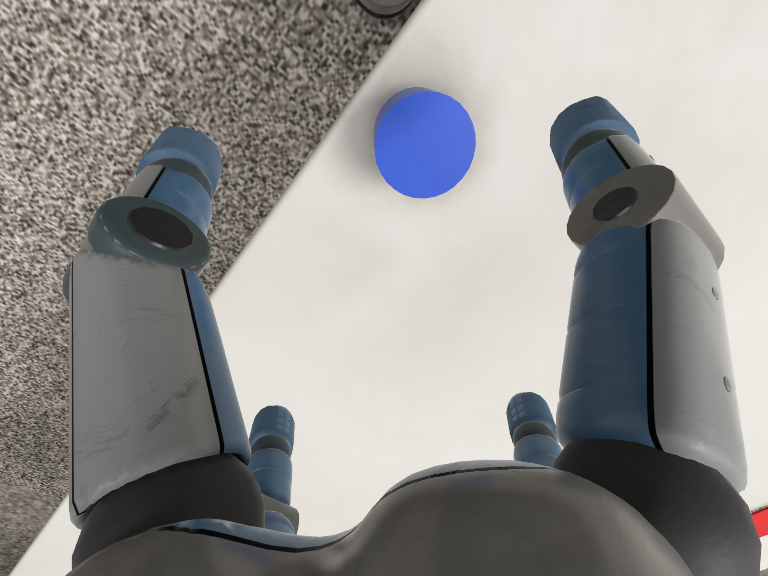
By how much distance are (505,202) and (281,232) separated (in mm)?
181

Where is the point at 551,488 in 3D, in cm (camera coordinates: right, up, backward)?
(1.4, -1.7, -3.1)

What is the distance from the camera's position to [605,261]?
65mm

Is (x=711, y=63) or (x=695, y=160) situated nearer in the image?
(x=711, y=63)

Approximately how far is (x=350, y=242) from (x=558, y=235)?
17.5 centimetres

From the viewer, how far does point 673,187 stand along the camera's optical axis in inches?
2.52

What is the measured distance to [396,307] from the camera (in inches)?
13.07

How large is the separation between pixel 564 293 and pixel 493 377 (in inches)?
4.62

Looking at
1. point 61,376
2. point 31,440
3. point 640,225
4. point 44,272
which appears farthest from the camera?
point 31,440

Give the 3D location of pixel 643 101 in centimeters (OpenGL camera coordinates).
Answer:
(18.1, 13.0, -24.9)

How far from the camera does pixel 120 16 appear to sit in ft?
2.64

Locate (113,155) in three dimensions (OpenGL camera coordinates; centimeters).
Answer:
(-72.6, 35.6, -95.9)

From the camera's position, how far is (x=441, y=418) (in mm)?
418

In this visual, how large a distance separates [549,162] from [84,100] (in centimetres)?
113.2

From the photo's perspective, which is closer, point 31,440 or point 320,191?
point 320,191

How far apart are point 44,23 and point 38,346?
105.2cm

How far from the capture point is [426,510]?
0.03m

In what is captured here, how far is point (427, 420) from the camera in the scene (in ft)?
1.38

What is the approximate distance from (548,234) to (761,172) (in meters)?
0.17

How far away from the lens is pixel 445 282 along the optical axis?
320mm

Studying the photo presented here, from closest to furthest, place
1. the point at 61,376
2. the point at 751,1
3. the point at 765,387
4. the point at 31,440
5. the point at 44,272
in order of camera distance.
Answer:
1. the point at 751,1
2. the point at 765,387
3. the point at 44,272
4. the point at 61,376
5. the point at 31,440

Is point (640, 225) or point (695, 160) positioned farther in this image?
point (695, 160)

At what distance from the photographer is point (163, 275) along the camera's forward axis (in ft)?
0.21
